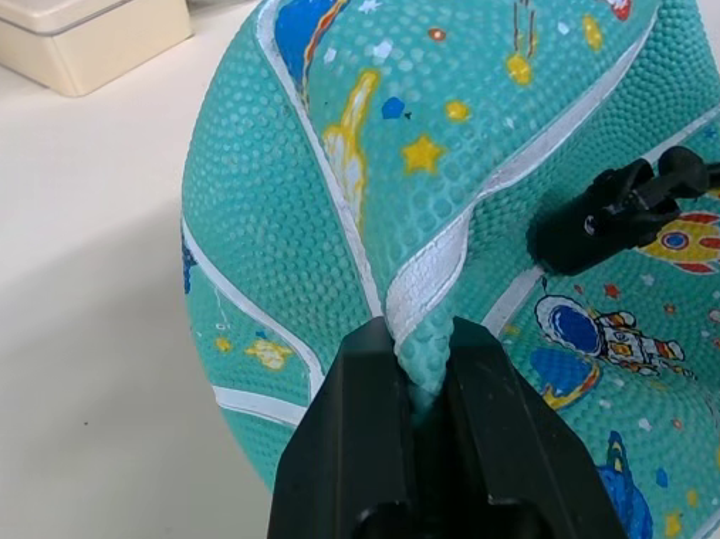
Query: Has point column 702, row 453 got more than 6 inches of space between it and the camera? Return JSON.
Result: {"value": false}
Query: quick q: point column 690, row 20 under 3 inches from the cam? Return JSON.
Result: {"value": false}
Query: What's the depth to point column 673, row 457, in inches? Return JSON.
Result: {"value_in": 4.2}
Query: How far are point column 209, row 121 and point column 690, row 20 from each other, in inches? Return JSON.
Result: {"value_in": 5.4}
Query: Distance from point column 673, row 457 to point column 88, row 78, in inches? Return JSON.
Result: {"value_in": 14.8}
